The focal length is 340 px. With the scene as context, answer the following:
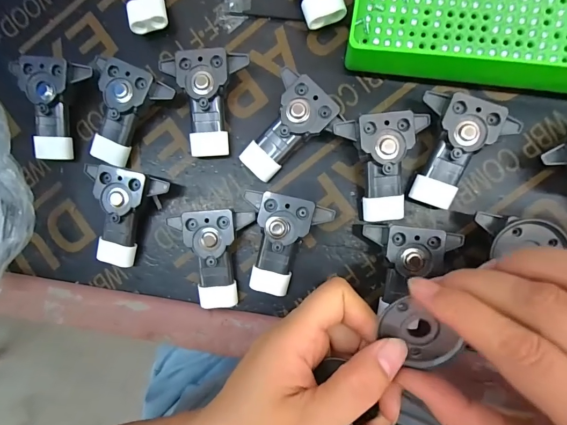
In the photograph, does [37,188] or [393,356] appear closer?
[393,356]

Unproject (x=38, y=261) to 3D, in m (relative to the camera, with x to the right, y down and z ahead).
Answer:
(-0.180, 0.036, 0.237)

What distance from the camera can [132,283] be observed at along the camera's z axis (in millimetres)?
236

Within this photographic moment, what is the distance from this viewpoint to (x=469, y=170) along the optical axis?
23.6 cm

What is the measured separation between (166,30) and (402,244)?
21.7cm

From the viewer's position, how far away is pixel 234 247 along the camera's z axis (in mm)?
237

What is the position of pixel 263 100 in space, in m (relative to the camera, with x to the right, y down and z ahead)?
(-0.015, -0.078, 0.239)

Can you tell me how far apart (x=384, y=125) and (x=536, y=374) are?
0.459 ft

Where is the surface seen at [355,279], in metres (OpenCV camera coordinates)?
(0.048, 0.046, 0.235)

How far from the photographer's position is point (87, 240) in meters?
0.237

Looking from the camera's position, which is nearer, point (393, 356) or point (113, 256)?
point (393, 356)

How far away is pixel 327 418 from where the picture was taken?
0.517ft

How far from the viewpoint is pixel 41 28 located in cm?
24.6

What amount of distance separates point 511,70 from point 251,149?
0.165 metres

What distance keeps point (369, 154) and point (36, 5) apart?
26.6 centimetres

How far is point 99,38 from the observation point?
0.791 feet

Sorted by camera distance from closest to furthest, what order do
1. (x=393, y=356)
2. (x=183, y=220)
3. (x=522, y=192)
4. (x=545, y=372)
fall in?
1. (x=545, y=372)
2. (x=393, y=356)
3. (x=183, y=220)
4. (x=522, y=192)

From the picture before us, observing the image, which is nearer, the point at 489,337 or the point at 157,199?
the point at 489,337

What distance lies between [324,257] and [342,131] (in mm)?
84

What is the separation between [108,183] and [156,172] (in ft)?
0.110

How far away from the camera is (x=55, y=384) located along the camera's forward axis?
1.096 m

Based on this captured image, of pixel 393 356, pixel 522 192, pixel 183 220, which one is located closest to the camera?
pixel 393 356

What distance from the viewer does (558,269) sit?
0.141 metres
